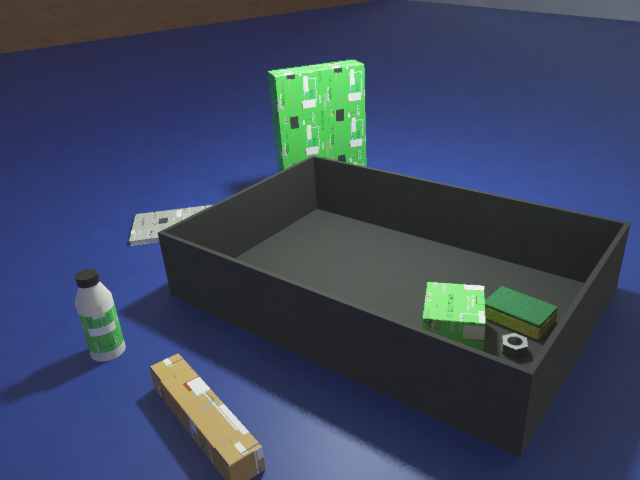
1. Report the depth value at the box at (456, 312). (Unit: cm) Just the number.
79.1
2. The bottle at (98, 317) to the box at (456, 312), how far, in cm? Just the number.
49.1
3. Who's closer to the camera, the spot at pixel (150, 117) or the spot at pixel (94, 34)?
spot at pixel (150, 117)
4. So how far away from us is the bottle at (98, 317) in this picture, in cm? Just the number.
81.0
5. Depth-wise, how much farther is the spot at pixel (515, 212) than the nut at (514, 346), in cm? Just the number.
17.8
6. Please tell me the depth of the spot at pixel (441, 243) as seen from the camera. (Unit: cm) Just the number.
108.5
